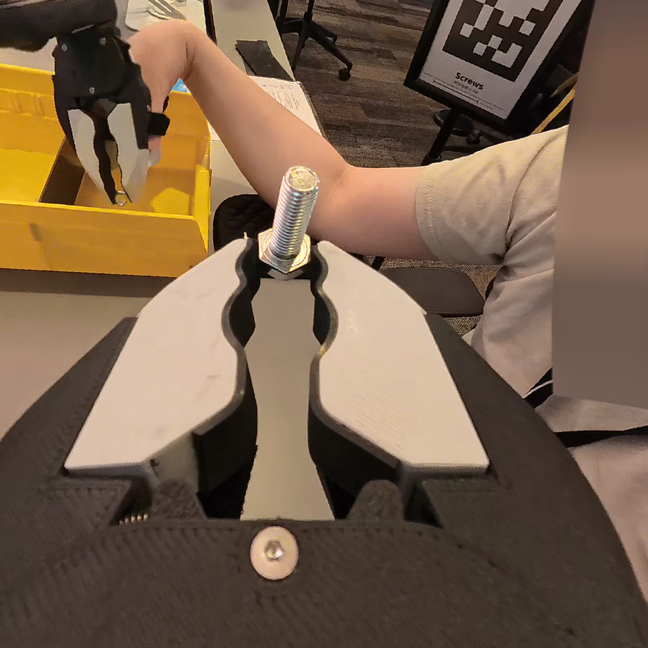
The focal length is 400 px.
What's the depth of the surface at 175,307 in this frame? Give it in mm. 94 millimetres
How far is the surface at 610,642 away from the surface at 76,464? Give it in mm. 73 millimetres
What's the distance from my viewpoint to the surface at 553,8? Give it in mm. 626 millimetres
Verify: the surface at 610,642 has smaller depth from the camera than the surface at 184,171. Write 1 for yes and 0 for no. 1
